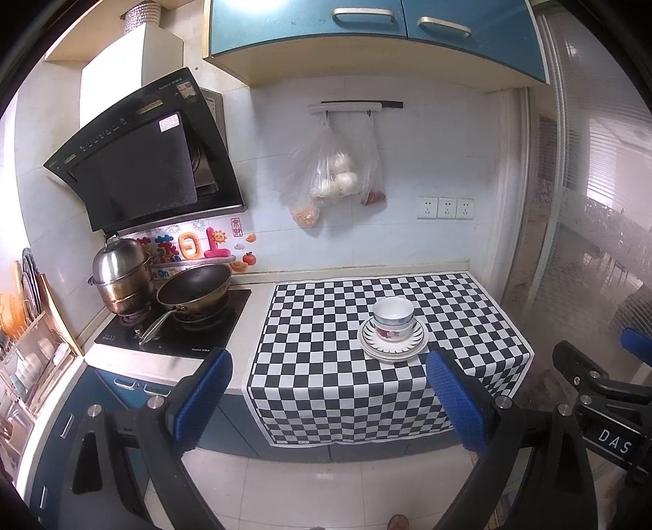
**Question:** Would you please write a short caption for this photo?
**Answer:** A tidy kitchen corner with blue cupboards, pans on the hob and crockery stacked on a covered counter.

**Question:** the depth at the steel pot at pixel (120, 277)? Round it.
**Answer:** 28 inches

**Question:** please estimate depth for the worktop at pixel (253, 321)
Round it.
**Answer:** 33 inches

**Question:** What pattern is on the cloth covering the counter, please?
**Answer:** Black and white checks

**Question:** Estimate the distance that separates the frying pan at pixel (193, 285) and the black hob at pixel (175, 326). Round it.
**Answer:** 7 inches

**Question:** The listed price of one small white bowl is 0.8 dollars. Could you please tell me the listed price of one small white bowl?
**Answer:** The listed price of one small white bowl is 0.8 dollars.

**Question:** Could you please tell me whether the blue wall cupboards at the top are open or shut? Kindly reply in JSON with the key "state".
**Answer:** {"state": "shut"}

